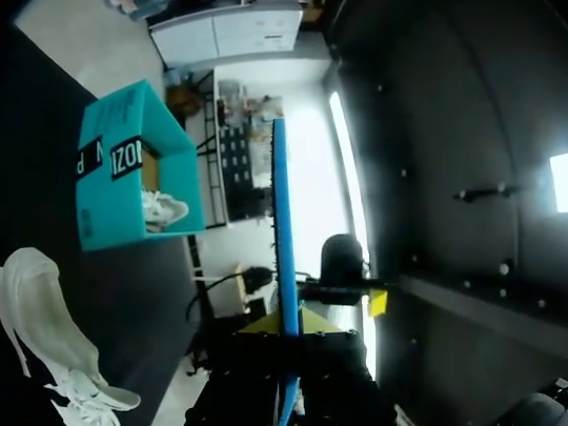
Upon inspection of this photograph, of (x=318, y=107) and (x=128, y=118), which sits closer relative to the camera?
(x=128, y=118)

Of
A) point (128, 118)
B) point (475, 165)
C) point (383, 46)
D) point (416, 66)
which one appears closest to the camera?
point (128, 118)

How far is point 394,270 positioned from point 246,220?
2.362 meters

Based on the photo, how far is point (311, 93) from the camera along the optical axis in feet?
11.376

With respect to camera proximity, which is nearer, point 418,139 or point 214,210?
point 418,139

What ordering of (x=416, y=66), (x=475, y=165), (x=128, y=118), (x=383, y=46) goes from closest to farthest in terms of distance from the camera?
(x=128, y=118), (x=475, y=165), (x=416, y=66), (x=383, y=46)

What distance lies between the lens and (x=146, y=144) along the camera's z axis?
54.3cm

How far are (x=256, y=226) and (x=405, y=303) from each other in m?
2.675

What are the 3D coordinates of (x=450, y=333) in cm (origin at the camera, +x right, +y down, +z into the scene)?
(221.9, 159.1, 201.2)

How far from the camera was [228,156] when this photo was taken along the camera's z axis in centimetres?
275.8

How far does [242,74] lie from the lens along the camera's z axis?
9.579ft

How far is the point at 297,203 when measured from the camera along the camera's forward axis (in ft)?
10.725

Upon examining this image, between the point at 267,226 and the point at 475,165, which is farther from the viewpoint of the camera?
the point at 267,226

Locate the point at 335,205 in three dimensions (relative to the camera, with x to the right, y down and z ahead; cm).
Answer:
(78.4, -11.7, 336.8)

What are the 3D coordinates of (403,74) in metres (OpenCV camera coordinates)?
(1.644, -2.010, 2.363)

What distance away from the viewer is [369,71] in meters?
3.098

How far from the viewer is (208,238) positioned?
3045 mm

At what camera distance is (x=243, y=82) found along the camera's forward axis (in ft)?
10.308

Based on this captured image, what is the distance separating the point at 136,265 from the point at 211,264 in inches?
107.51

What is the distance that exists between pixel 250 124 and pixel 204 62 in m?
1.243

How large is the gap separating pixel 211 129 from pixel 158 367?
334.5cm

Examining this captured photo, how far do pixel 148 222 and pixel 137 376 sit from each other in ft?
1.185

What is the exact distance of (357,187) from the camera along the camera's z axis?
293.9cm
